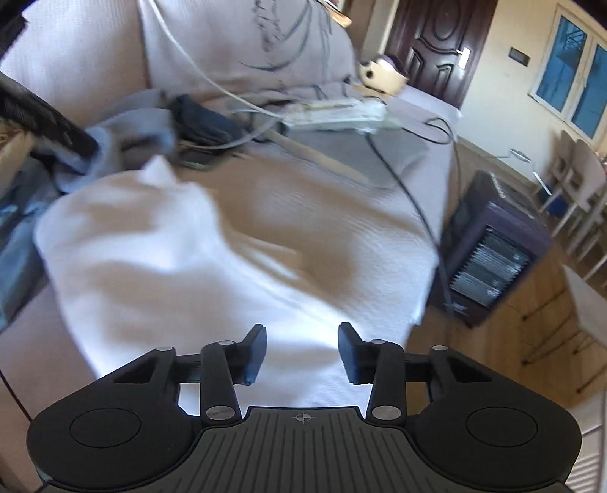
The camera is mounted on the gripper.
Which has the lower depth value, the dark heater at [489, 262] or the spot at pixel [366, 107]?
spot at pixel [366, 107]
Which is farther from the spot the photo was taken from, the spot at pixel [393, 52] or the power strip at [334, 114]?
spot at pixel [393, 52]
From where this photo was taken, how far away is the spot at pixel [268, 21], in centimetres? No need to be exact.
69
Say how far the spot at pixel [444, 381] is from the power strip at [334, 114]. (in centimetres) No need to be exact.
47
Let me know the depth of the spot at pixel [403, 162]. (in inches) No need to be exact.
19
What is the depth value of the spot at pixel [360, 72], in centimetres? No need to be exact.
122
